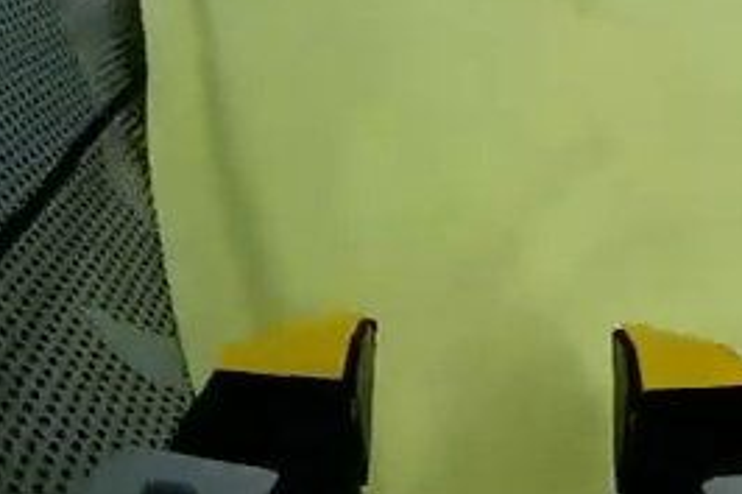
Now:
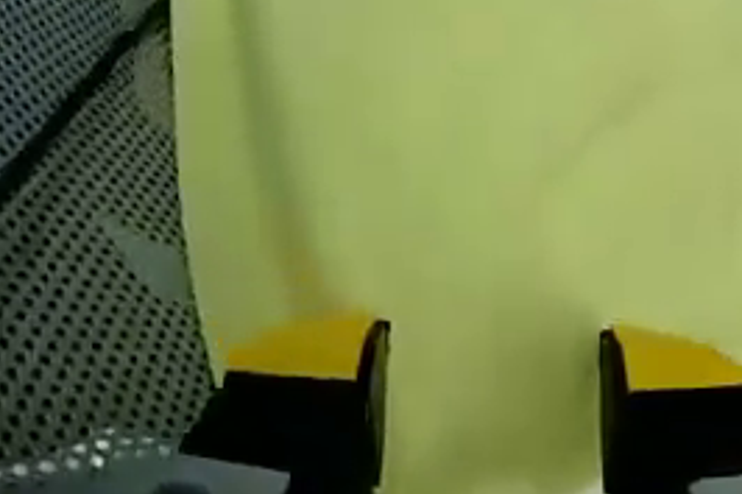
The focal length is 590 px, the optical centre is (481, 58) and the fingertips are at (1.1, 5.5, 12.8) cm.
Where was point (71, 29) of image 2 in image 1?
[48, 114]
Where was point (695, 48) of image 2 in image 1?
[638, 112]
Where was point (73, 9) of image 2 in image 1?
[50, 95]
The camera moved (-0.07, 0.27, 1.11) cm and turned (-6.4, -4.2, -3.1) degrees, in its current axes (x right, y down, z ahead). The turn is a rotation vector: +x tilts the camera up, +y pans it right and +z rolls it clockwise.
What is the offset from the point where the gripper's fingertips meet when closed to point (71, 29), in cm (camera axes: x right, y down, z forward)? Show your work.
Same point in image 1: (48, 114)
Lens distortion: too large to triangulate
Depth by eye ≈ 14.0 cm
Right of the camera ≈ -11.8 cm
Down from the camera ≈ -0.8 cm
From the fingertips = (right, down, depth) − fingertips = (-11.8, -0.8, 14.0) − (1.1, 5.5, 12.8) = (-12.9, -6.3, 1.2) cm
Is that point where the fingertips would close? no
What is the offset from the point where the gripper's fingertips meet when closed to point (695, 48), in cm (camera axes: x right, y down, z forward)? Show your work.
Same point in image 1: (638, 112)
Lens distortion: too large to triangulate
Depth by eye ≈ 15.9 cm
Right of the camera ≈ 6.1 cm
Down from the camera ≈ -0.3 cm
From the fingertips = (right, down, depth) − fingertips = (6.1, -0.3, 15.9) − (1.1, 5.5, 12.8) = (5.0, -5.8, 3.1) cm
Is that point where the fingertips would close? no
